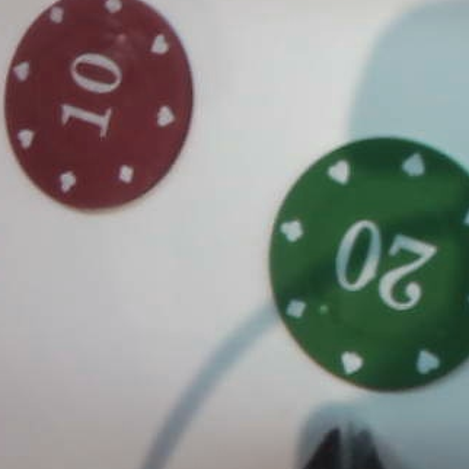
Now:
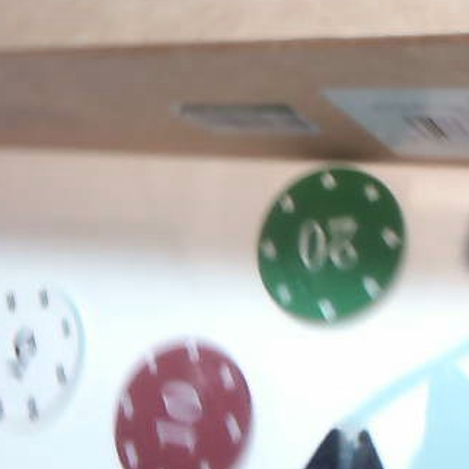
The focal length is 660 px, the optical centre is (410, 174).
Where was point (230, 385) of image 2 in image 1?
[163, 53]
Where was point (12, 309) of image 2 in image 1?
out of view
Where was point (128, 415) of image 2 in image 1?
[22, 76]
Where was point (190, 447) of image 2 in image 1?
[102, 126]
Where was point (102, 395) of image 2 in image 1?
out of view
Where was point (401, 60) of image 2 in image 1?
out of view
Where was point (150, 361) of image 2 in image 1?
[54, 10]
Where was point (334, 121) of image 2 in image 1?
out of view
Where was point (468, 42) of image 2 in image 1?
out of view
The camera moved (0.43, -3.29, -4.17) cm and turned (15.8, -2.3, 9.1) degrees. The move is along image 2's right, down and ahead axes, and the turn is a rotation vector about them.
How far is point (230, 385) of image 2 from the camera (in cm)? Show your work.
Same point in image 1: (163, 53)
Lens distortion: small
With the camera's turn undone = (163, 53) rotated by (-15.8, 2.3, -9.1) degrees = (192, 274)
Parallax in y = 274 − 385 = -111 px
Pixels from centre = 274 − 174 = 100 px
Depth = (focal length × move down − pixels from centre × move ahead) / parallax = (660 × (-3.29) − 100 × (-4.17)) / (-111) = (-2171.4 − (-417)) / (-111) = -1754.4 / (-111) = 15.8 cm
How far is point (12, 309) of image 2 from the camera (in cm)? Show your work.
Same point in image 1: out of view, so can't triangulate
Depth ≈ 18.9 cm
